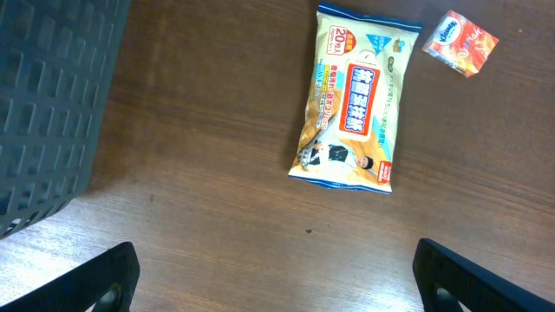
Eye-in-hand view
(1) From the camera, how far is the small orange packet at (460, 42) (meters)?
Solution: 0.358
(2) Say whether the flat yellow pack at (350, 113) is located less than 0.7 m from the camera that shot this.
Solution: Yes.
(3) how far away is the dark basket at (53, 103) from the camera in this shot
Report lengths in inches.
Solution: 10.2
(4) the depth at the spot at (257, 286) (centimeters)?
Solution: 38.2
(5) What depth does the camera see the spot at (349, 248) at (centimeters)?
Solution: 38.6
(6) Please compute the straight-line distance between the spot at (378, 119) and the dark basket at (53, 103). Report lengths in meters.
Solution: 0.350
